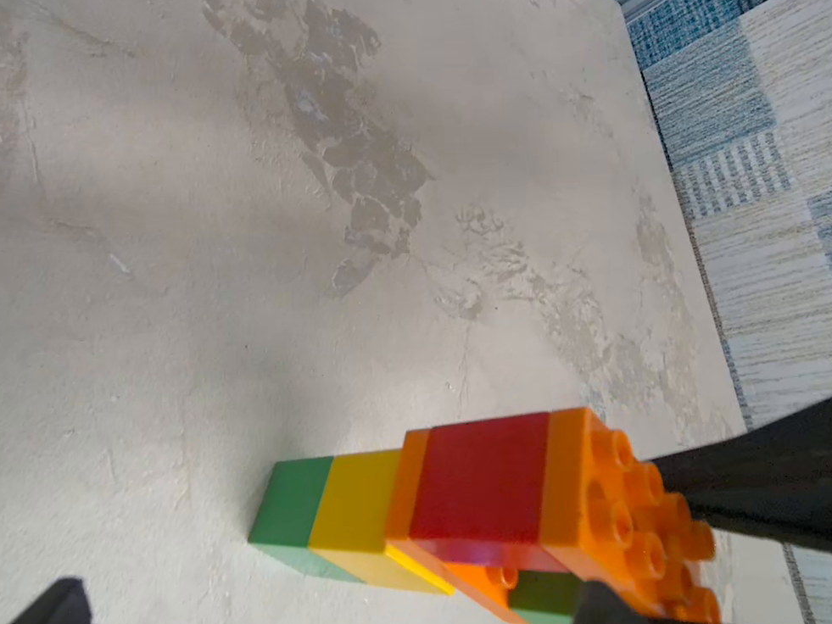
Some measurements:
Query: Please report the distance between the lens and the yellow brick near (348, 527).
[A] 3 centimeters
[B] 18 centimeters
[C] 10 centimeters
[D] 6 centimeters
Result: [B] 18 centimeters
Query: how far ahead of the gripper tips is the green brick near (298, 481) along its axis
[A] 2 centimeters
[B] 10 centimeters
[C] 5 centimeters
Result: [B] 10 centimeters
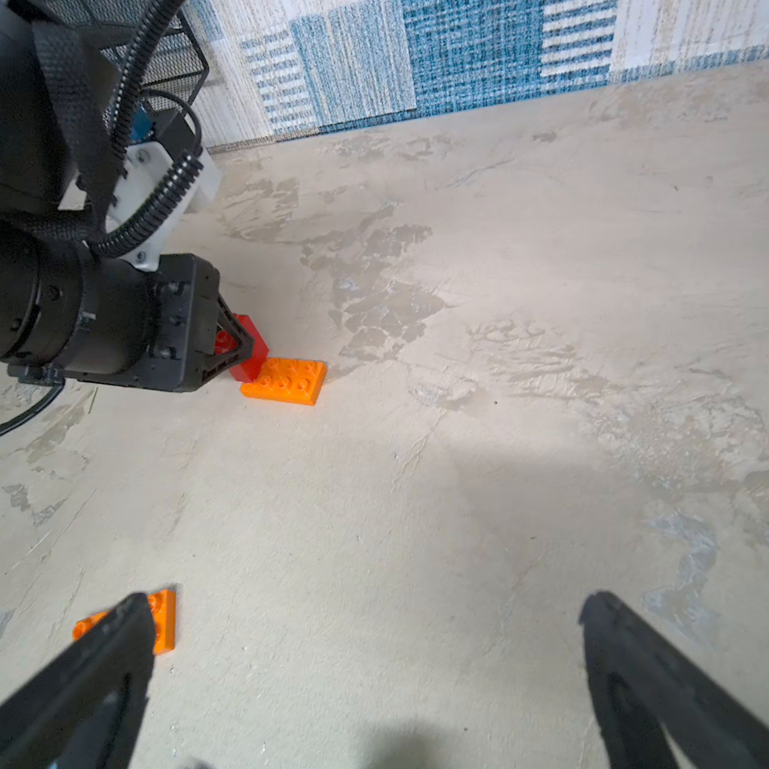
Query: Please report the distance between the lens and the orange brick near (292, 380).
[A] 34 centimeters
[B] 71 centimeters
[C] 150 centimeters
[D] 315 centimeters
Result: [A] 34 centimeters
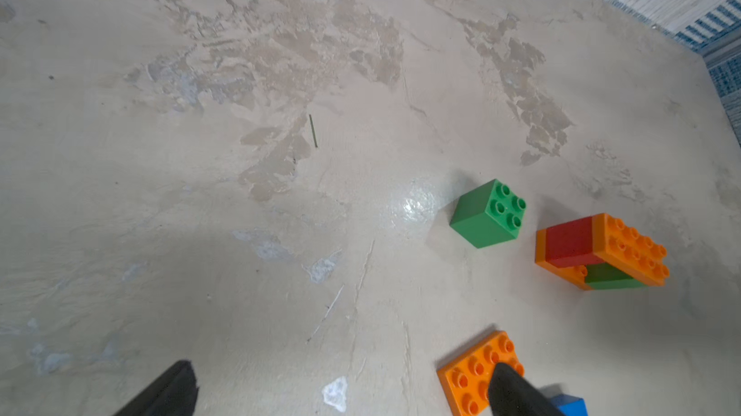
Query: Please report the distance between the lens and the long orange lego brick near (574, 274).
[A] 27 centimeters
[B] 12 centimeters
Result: [A] 27 centimeters
